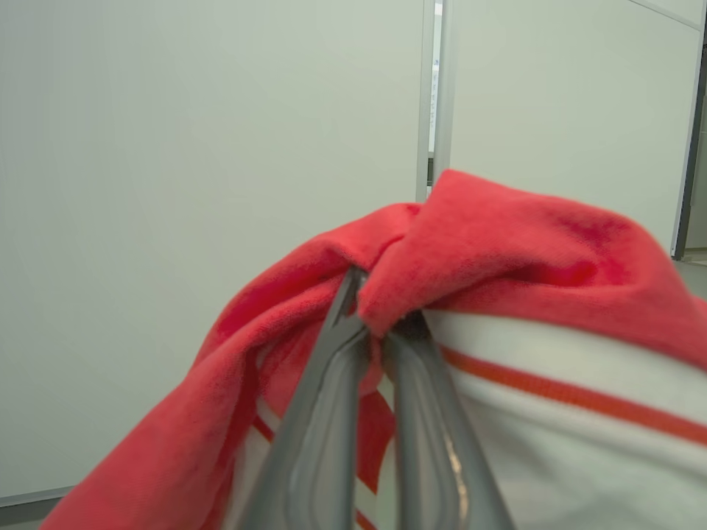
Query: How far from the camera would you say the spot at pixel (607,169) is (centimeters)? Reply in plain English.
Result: In this image, the depth of the spot at pixel (607,169) is roughly 104.3 cm.
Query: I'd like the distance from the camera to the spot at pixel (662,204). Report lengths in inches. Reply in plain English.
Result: The distance between the lens and the spot at pixel (662,204) is 46.1 in.
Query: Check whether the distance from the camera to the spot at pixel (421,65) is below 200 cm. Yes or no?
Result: yes
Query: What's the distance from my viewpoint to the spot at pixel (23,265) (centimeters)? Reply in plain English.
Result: Along the camera's viewing axis, the spot at pixel (23,265) is 60.1 cm out.
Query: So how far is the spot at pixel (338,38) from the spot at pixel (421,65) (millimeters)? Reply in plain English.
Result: The spot at pixel (421,65) lies at a distance from the spot at pixel (338,38) of about 197 mm.
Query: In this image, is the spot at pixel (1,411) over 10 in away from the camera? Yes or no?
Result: yes
